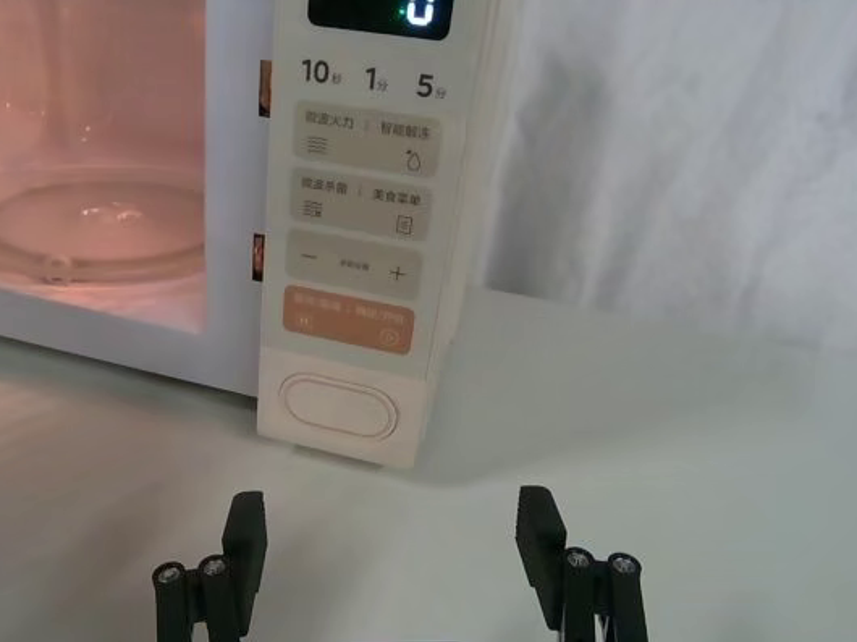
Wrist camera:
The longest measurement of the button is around 58 mm.
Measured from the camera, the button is 303 mm away.
